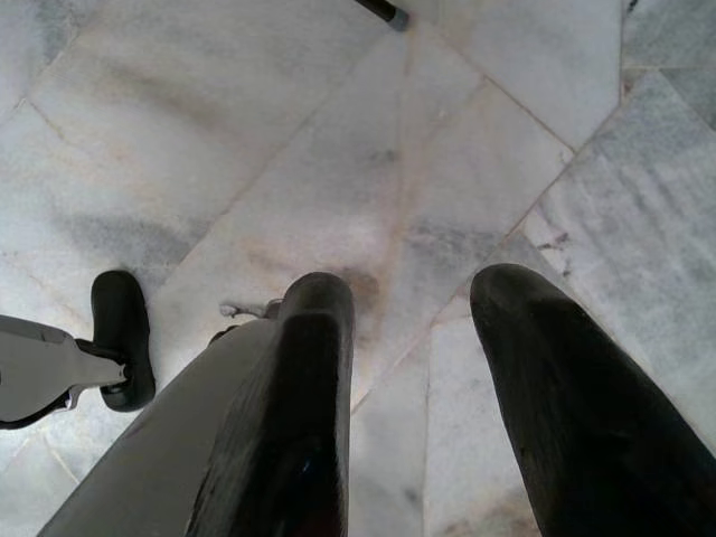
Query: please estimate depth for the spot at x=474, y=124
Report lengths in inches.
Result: About 24.1 in
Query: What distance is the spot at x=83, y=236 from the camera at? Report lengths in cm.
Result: About 60.7 cm
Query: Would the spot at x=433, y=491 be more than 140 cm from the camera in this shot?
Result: No
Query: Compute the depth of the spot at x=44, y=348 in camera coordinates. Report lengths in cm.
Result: About 41.0 cm
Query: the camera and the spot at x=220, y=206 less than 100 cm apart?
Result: Yes
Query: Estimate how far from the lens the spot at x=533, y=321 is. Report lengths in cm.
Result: About 7.3 cm
